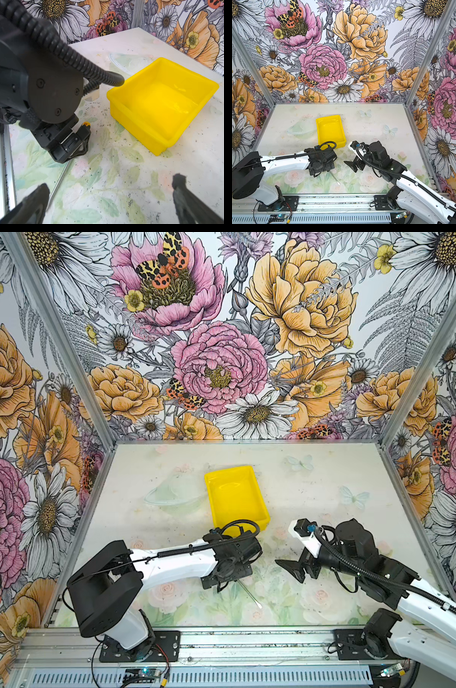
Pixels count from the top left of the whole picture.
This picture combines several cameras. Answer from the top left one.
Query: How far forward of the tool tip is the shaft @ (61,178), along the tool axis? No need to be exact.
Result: About 117 mm.
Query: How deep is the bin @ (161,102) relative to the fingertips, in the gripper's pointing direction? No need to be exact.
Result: About 294 mm.
